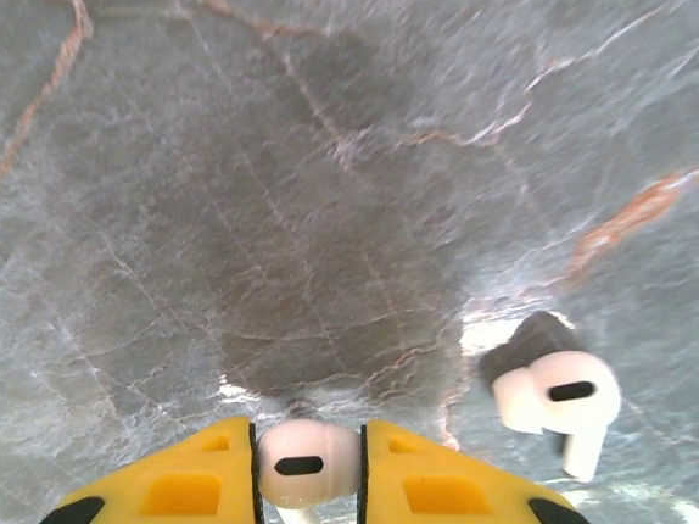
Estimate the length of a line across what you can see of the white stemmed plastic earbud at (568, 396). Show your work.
Physical size: about 1.6 cm
Edge pixels: (545, 428), (598, 358)
Size in pixels = sqrt((598 - 545)^2 + (428 - 358)^2) = 88 px
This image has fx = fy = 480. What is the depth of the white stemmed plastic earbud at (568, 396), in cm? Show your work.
Distance = focal length * physical size / size in pixels = 480 * 1.6 / 88 = 8.7 cm
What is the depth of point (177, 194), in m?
0.093
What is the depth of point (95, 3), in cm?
8.3
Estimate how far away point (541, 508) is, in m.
0.061
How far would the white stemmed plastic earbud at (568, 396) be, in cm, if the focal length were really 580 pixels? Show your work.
Distance = focal length * physical size / size in pixels = 580 * 1.6 / 88 = 10.5 cm
